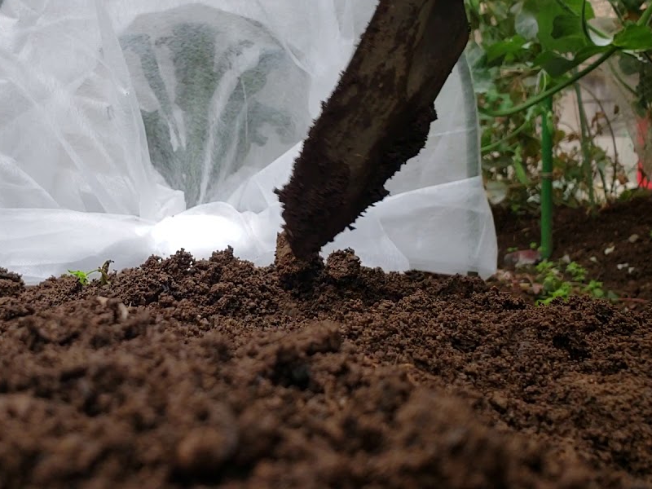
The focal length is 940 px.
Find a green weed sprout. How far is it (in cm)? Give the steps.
Pixel: (567, 282)
Opposite edges: (536, 276), (616, 296)
Size in pixels = √((616 − 536)² + (296 − 276)²) = 82 px
Actual size ≈ 9.3 cm
Distance from the camera = focal length × actual size ÷ size in pixels = 940 × 9.3 ÷ 82 = 106.6 cm
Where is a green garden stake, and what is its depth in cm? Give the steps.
Pixel: (548, 184)
Opposite edges: (546, 257), (551, 103)
Size in pixels = √((551 − 546)² + (257 − 103)²) = 154 px
Actual size ≈ 19.4 cm
Distance from the camera = focal length × actual size ÷ size in pixels = 940 × 19.4 ÷ 154 = 118.4 cm
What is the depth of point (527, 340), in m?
0.660
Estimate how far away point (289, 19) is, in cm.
90.1
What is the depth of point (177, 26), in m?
0.916
